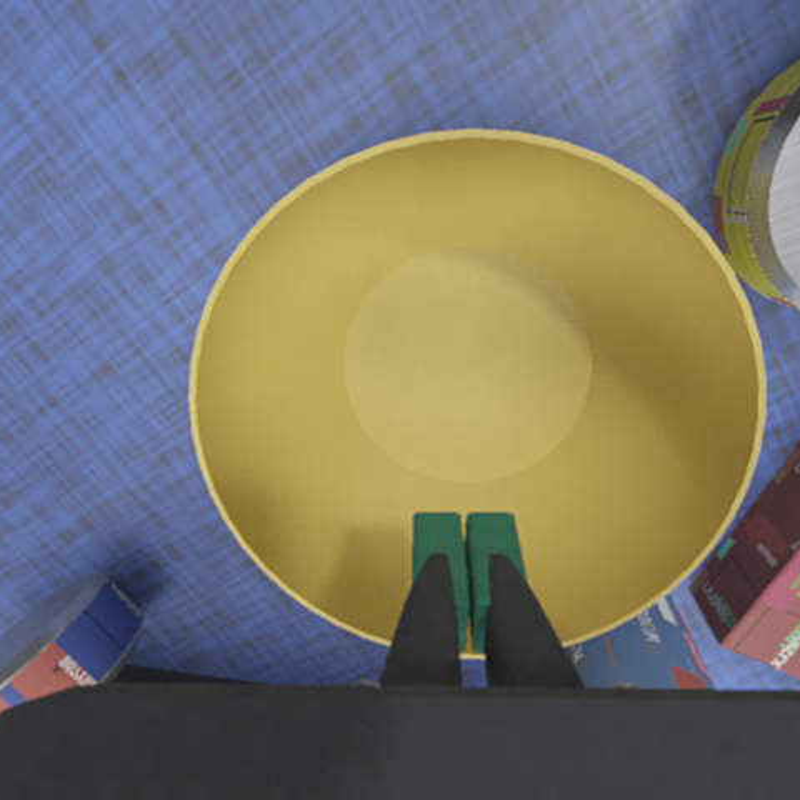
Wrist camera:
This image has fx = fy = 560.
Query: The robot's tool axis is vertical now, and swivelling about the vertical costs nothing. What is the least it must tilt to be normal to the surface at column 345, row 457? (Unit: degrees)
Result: 49
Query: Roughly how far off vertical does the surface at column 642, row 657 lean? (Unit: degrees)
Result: 0
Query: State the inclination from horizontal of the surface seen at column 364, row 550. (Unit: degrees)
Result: 64
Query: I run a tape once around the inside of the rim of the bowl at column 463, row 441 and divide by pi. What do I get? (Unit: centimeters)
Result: 15.9
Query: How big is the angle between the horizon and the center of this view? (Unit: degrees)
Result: 68
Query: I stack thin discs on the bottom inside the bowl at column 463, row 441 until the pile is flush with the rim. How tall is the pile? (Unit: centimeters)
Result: 6.2
